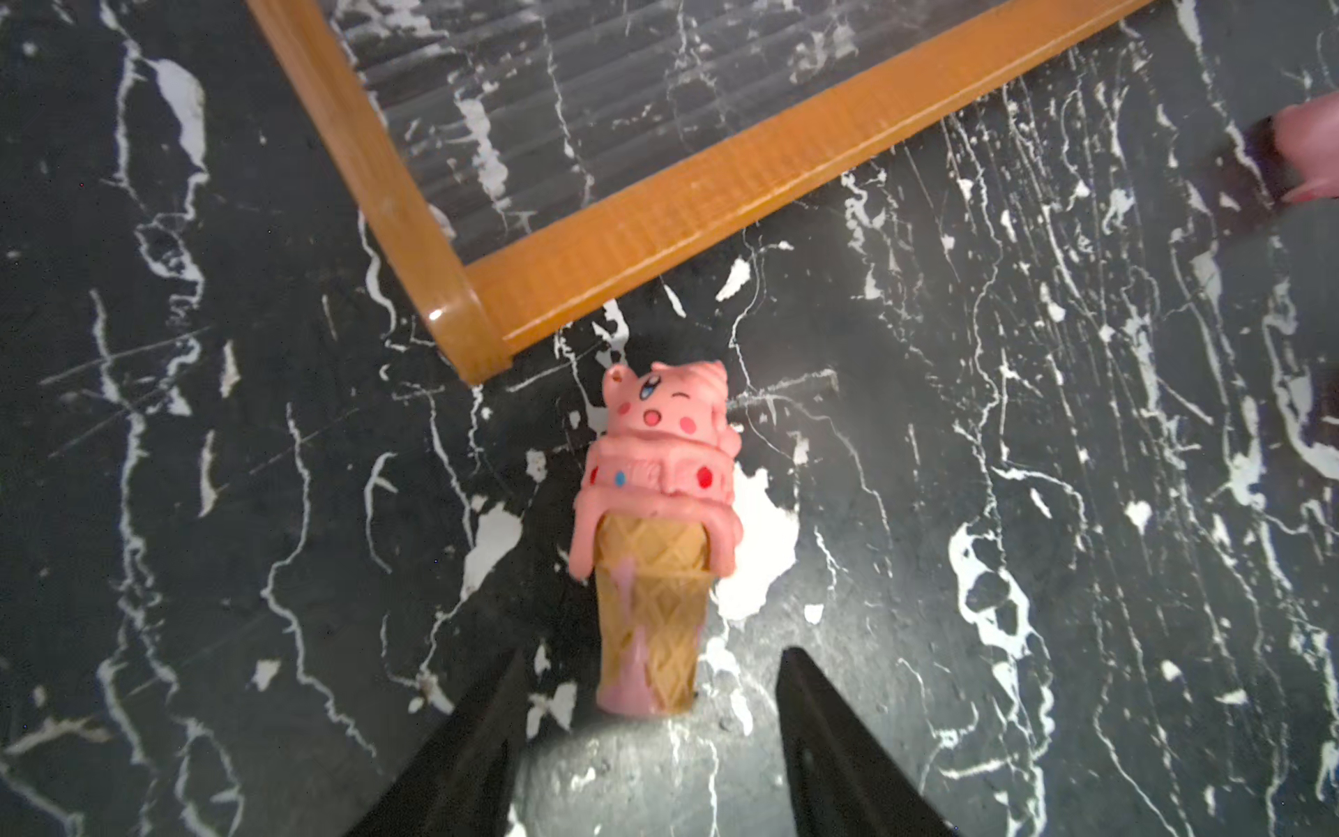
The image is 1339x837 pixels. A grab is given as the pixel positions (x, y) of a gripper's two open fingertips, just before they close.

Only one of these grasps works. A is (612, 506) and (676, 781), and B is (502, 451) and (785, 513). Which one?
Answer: B

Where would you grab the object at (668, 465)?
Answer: [[525, 509], [756, 520]]

